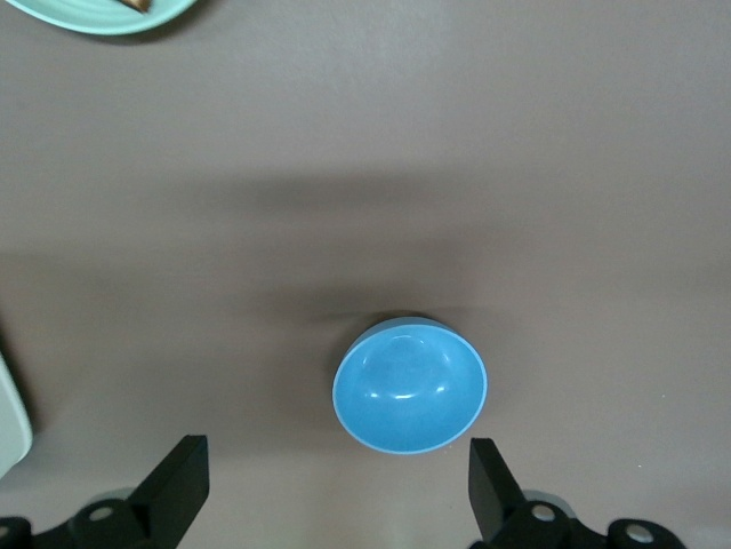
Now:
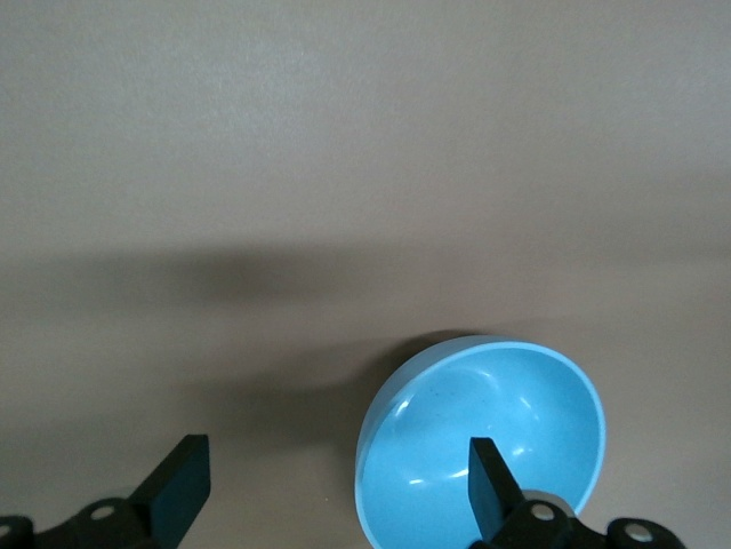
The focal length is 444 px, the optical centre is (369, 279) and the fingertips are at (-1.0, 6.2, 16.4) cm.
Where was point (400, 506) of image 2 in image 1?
[363, 407]
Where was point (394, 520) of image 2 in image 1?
[358, 415]
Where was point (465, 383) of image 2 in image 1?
[412, 345]
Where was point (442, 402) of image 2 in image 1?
[394, 353]
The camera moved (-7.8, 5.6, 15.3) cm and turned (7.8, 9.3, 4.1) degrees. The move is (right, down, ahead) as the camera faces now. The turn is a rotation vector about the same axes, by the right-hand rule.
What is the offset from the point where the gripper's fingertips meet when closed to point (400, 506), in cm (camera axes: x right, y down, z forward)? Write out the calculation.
In image 1: (363, 407)
Lens distortion: small
Without the rotation = (363, 407) rotated by (-7.8, -9.3, -4.1) degrees = (300, 481)
Disparity in x = 300 - 400 = -100 px
Pixels from centre = 300 - 369 = -69 px
Depth = (focal length * move right - pixels from centre * move ahead) / disparity = (444 * (-7.8) - (-69) * 15.3) / (-100) = (-3463.2 - (-1055.7)) / (-100) = -2407.5 / (-100) = 24.1 cm
Right of the camera = (x - centre x) * depth / focal length = (400 - 369) * 24.1 / 444 = 1.7 cm
Down from the camera = (y - centre y) * depth / focal length = (506 - 279) * 24.1 / 444 = 12.3 cm
From the fingertips = (right, down, depth) - fingertips = (1.7, 12.3, 24.1) - (-1.0, 6.2, 16.4) = (2.7, 6.1, 7.7) cm
Would the fingertips close on that exact spot? no
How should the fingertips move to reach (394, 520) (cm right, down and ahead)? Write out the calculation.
In image 1: (358, 415)
Lens distortion: small
Without the rotation = (358, 415) rotated by (-7.8, -9.3, -4.1) degrees = (295, 491)
Disparity in x = 295 - 394 = -99 px
Pixels from centre = 295 - 369 = -74 px
Depth = (focal length * move right - pixels from centre * move ahead) / disparity = (444 * (-7.8) - (-74) * 15.3) / (-99) = (-3463.2 - (-1132.2)) / (-99) = -2331 / (-99) = 23.5 cm
Right of the camera: about 1.4 cm
Down from the camera: about 12.9 cm
From the fingertips = (right, down, depth) - fingertips = (1.4, 12.9, 23.5) - (-1.0, 6.2, 16.4) = (2.4, 6.7, 7.1) cm
Would the fingertips close on that exact spot? no
